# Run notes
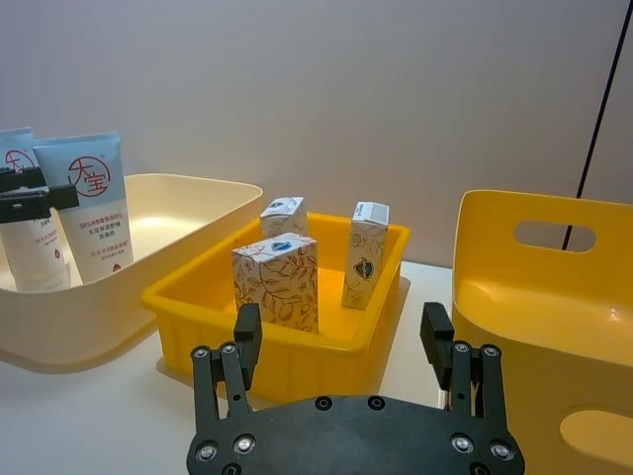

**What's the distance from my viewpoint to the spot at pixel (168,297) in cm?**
32.0 centimeters

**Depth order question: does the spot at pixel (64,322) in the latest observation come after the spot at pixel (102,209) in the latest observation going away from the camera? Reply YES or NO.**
NO

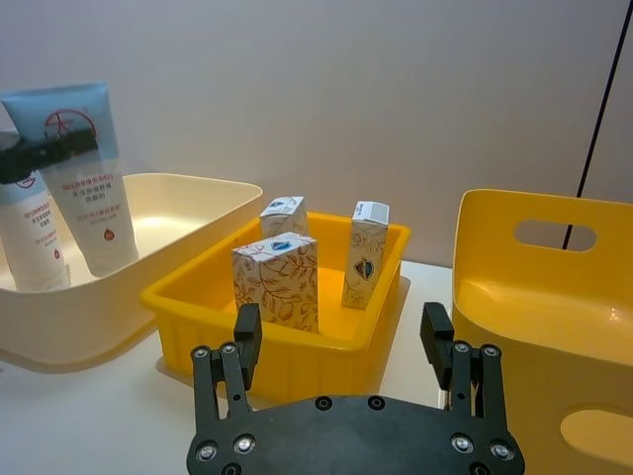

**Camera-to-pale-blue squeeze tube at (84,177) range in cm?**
33.5 centimeters

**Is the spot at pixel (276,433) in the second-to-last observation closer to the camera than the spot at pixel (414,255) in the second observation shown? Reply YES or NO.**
YES

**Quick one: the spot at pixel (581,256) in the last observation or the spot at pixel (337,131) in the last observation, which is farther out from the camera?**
the spot at pixel (337,131) in the last observation

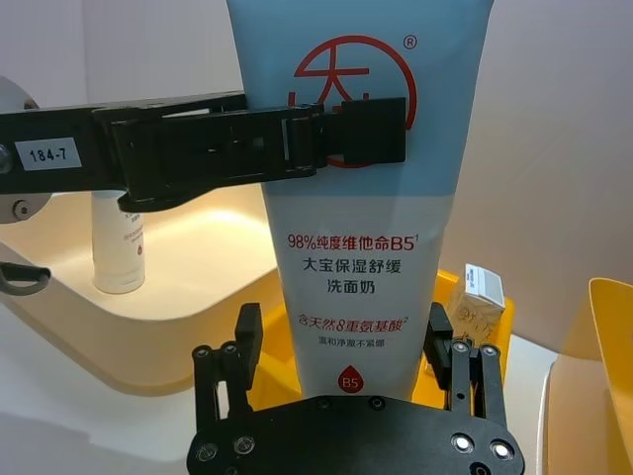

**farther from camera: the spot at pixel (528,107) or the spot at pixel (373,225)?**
the spot at pixel (528,107)

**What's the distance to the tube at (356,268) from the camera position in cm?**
12.3 centimeters

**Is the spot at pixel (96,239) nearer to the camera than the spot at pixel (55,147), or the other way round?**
the spot at pixel (55,147)

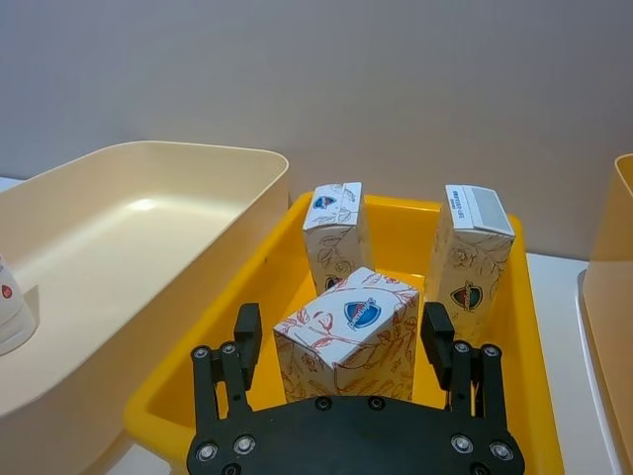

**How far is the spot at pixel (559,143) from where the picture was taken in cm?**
32.6 centimeters

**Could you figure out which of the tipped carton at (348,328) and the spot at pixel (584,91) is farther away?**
the spot at pixel (584,91)

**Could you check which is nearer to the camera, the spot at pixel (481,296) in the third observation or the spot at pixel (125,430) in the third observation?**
the spot at pixel (125,430) in the third observation

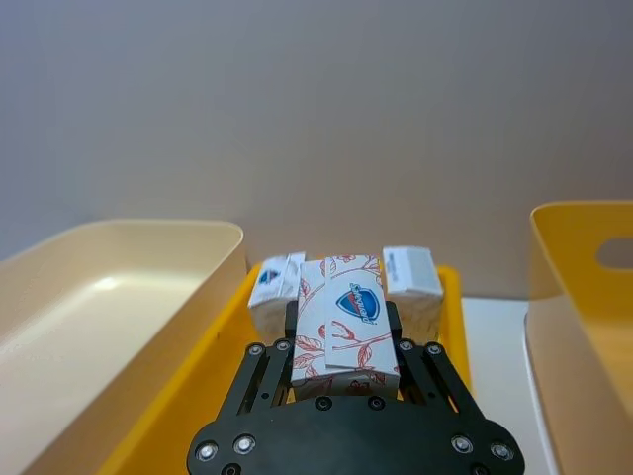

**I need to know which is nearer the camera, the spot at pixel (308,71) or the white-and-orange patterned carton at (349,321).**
the white-and-orange patterned carton at (349,321)

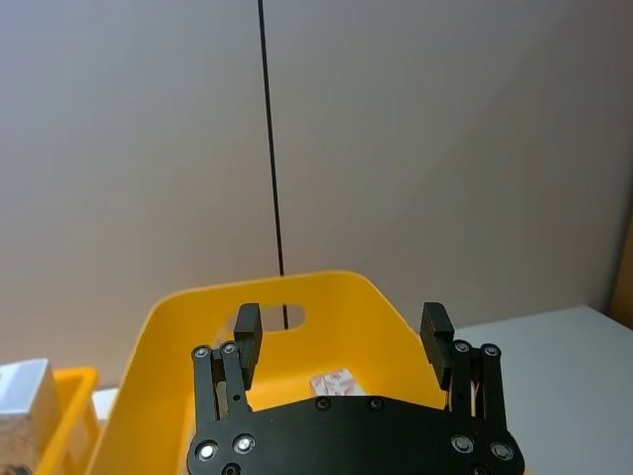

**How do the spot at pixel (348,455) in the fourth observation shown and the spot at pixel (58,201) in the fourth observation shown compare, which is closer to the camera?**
the spot at pixel (348,455) in the fourth observation shown

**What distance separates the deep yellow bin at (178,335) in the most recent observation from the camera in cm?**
36.8 centimeters

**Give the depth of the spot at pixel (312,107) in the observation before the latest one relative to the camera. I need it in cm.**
36.3 centimeters

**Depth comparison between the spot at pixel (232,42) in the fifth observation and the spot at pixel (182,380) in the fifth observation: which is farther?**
the spot at pixel (232,42) in the fifth observation

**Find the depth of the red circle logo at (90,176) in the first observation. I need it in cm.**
36.5 centimeters

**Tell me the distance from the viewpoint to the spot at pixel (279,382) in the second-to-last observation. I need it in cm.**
13.6 centimeters

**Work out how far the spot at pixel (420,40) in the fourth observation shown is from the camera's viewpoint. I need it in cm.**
32.1 centimeters

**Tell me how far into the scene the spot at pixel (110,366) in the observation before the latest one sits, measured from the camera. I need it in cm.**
36.1 centimeters

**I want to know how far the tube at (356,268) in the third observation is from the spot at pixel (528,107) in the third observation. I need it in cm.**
37.7 centimeters

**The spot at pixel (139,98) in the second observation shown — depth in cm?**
59.9 centimeters

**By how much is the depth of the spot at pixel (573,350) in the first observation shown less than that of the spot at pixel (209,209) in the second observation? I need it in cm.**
24.5 centimeters

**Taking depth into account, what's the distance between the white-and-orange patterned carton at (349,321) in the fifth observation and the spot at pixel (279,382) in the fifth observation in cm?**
3.3 centimeters

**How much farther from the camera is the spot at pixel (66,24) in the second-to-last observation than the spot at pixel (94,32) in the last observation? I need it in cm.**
6.9 centimeters

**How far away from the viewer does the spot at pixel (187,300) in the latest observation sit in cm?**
36.9 centimeters

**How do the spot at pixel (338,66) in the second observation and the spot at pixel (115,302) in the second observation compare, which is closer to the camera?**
the spot at pixel (115,302) in the second observation

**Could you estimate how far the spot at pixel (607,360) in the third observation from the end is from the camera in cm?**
24.4 centimeters

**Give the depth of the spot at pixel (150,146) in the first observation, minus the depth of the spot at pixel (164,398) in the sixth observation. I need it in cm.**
30.0 centimeters

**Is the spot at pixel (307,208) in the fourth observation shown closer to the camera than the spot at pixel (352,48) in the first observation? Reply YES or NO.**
YES

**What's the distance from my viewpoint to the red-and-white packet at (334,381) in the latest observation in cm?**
40.2 centimeters

